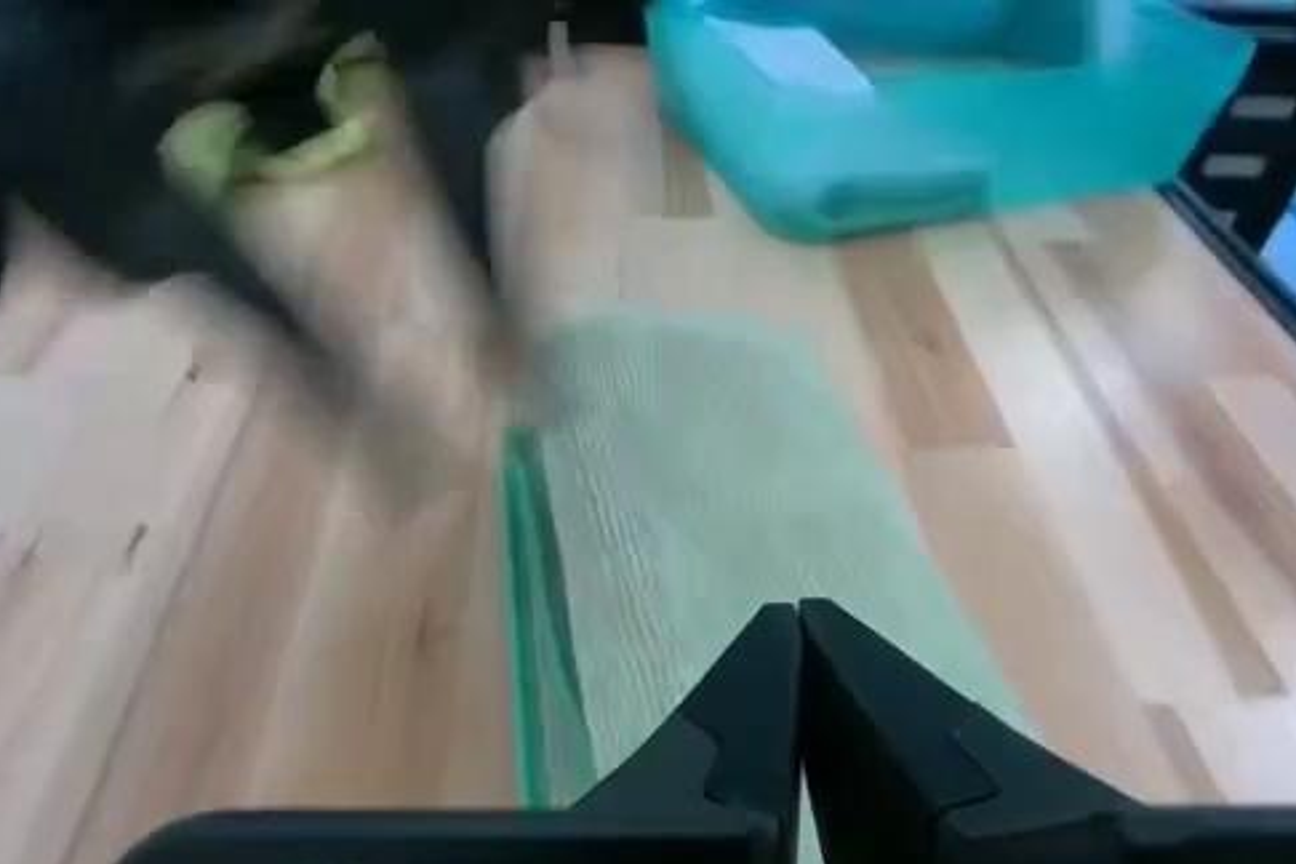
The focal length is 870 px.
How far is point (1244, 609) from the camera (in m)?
0.251
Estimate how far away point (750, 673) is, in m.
0.082
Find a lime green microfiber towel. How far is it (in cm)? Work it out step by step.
Position in the image: (700, 494)
Opposite edges: (509, 574), (906, 510)
Size in the image = sqrt((906 - 509)^2 + (574 - 510)^2) = 402 px
Actual size: about 12.2 cm
Distance = focal length * actual size / size in the image = 870 * 12.2 / 402 = 26.4 cm
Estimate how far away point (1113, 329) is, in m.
0.351
